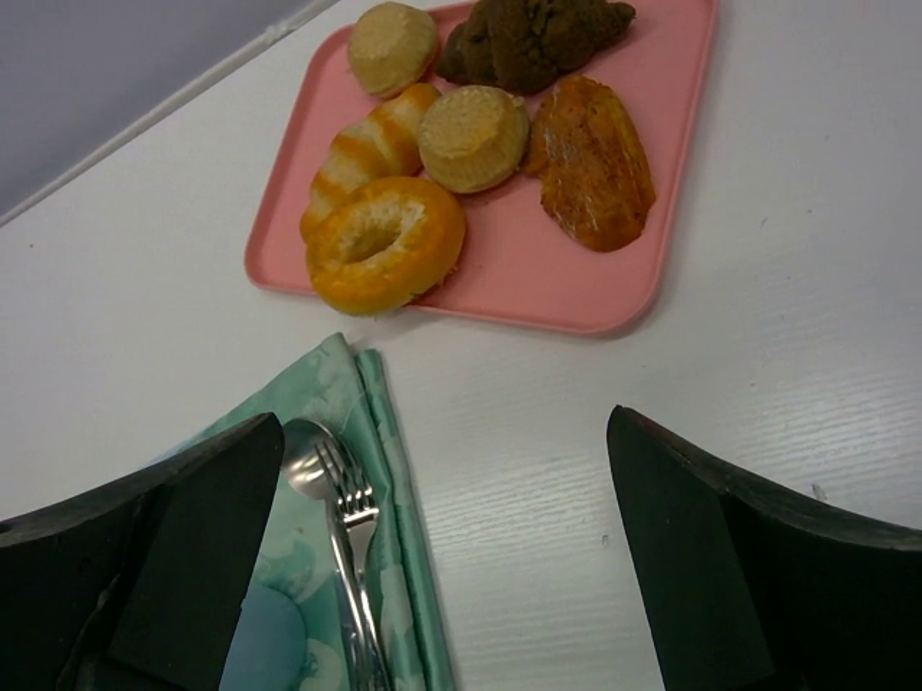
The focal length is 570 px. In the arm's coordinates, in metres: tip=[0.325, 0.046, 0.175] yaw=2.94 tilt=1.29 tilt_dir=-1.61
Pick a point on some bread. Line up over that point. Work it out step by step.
Bread: at (385, 245)
Going straight down, the gripper lands at: (604, 489)
Gap right in the picture ≈ -0.108 m
Gap up in the picture ≈ 0.146 m
Picture right, in the arm's axes = (cos(yaw), sin(yaw)) = (cos(2.94), sin(2.94)) = (-0.980, 0.200)
Picture up, in the arm's axes = (-sin(yaw), cos(yaw)) = (-0.200, -0.980)
Move = gap right · picture right + gap up · picture up = -0.108 · (-0.980, 0.200) + 0.146 · (-0.200, -0.980) = (0.077, -0.165) m
Target = tip + move = (0.325, 0.046) + (0.077, -0.165) = (0.402, -0.119) m
Length of the move = √(0.077² + (-0.165)²) = 0.182 m
Lined up already (within 0.02 m)? 0.182 ≥ 0.02, so no
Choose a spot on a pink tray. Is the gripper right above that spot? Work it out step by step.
Pink tray: at (578, 279)
Going straight down, the gripper lands at: (604, 489)
Gap right in the picture ≈ -0.002 m
Gap up in the picture ≈ 0.110 m
Picture right, in the arm's axes = (cos(yaw), sin(yaw)) = (cos(2.94), sin(2.94)) = (-0.980, 0.200)
Picture up, in the arm's axes = (-sin(yaw), cos(yaw)) = (-0.200, -0.980)
Move = gap right · picture right + gap up · picture up = -0.002 · (-0.980, 0.200) + 0.110 · (-0.200, -0.980) = (-0.020, -0.108) m
Target = tip + move = (0.325, 0.046) + (-0.020, -0.108) = (0.305, -0.062) m
Length of the move = √((-0.020)² + (-0.108)²) = 0.110 m
Lined up (within 0.02 m)? 0.110 ≥ 0.02, so no
